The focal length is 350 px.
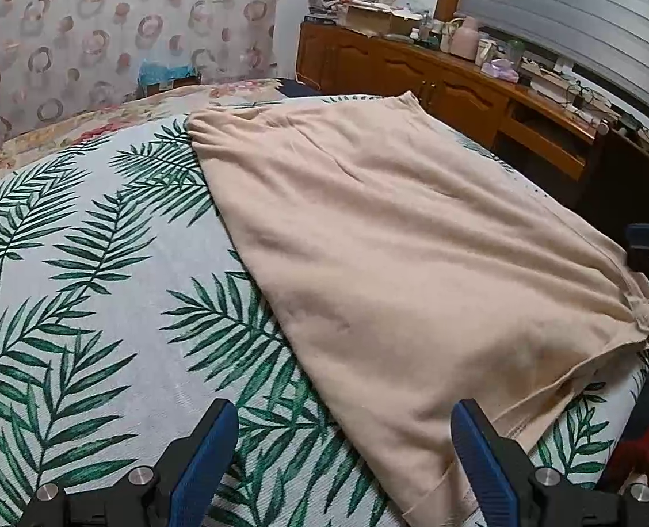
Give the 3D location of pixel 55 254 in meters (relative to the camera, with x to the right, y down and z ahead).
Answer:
(-0.174, -0.013, 0.183)

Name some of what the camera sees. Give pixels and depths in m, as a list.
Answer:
- palm-leaf sheet (64, 302): 0.158 m
- wooden dresser (439, 79): 1.293 m
- beige garment (398, 274): 0.178 m

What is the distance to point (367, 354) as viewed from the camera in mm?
142

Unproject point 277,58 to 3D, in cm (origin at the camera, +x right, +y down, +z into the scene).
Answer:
(-30.3, -129.1, 195.8)

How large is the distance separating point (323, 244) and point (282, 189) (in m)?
0.065

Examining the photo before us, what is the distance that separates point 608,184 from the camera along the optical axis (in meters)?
0.615

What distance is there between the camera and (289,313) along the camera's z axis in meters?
0.164

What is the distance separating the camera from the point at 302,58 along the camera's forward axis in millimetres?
1969

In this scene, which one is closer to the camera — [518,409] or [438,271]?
[518,409]

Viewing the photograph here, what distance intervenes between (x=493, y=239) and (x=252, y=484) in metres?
0.196

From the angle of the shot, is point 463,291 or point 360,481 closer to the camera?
point 360,481

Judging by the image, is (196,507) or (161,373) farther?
(161,373)

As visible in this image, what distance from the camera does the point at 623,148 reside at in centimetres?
53.7

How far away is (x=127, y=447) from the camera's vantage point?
0.113 m

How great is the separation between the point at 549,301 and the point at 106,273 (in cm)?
25.6

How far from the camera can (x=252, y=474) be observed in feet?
0.376

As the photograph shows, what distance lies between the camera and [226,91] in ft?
4.066

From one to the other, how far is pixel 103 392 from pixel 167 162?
203 millimetres
